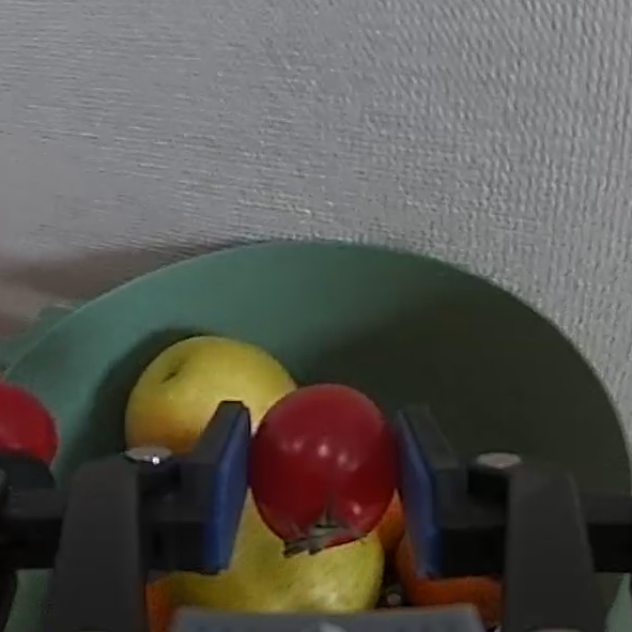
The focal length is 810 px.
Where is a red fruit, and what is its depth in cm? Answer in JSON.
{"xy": [322, 457], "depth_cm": 12.8}
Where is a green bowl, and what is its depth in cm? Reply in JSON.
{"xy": [399, 326], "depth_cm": 27.6}
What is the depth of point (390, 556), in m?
0.224
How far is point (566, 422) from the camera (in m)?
0.226
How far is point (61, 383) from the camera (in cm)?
25.9
